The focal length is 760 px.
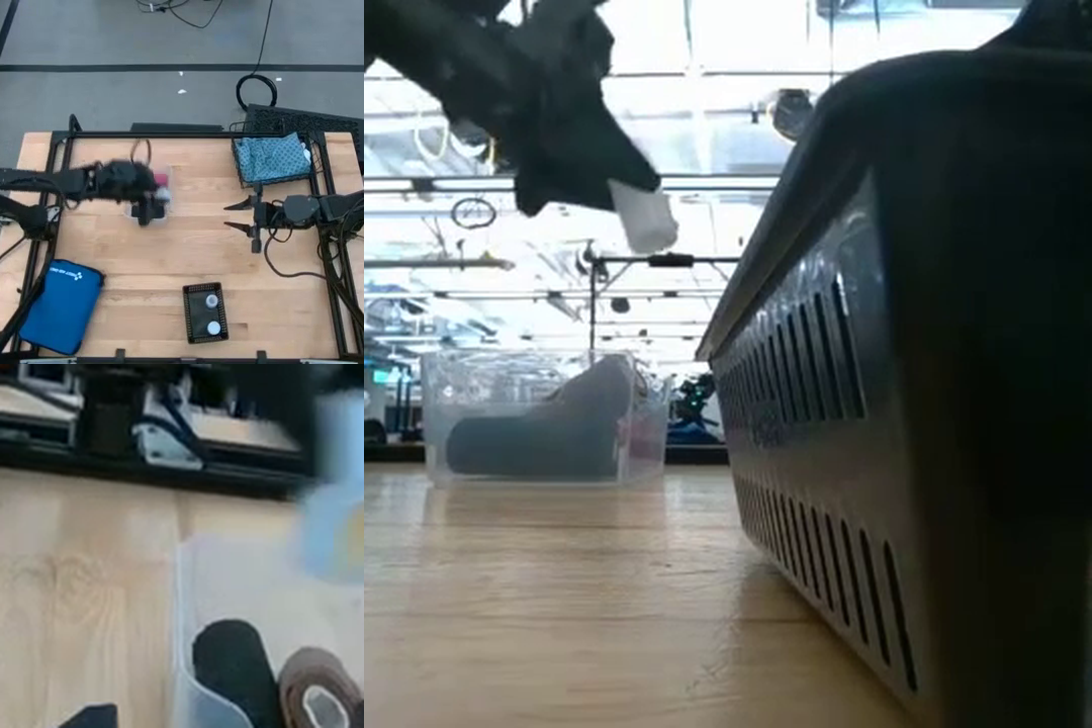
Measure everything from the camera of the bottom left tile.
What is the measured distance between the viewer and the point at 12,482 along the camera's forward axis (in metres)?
0.605

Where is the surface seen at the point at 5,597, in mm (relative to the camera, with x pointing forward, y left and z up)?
(476, 112, -33)

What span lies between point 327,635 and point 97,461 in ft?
0.804

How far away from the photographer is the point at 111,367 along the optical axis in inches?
23.89

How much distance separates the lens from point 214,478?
2.145ft

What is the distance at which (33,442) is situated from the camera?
2.080 ft

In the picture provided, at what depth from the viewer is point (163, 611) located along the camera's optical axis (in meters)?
0.497

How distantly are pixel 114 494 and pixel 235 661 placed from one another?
26.4cm

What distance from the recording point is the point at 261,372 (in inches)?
10.21

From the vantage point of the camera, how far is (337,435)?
26.1 cm

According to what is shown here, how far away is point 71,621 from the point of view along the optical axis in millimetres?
468

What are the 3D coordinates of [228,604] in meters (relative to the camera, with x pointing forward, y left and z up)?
(0.517, -0.032, -0.041)

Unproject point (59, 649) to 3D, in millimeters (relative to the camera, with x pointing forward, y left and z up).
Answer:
(443, 72, -61)

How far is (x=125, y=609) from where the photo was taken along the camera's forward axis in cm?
49.1
